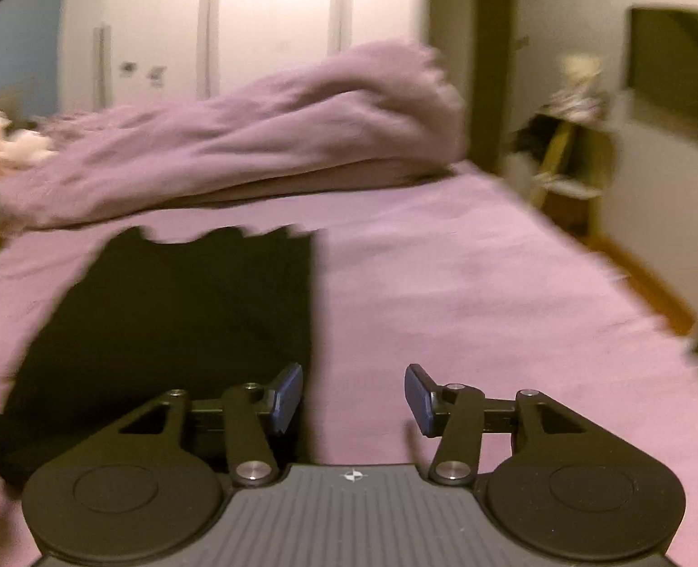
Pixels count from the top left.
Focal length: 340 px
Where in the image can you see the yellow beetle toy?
I can't spot any yellow beetle toy.

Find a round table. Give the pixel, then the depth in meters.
I can't see the round table here.

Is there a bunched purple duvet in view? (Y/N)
Y.

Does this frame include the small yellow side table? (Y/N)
Y.

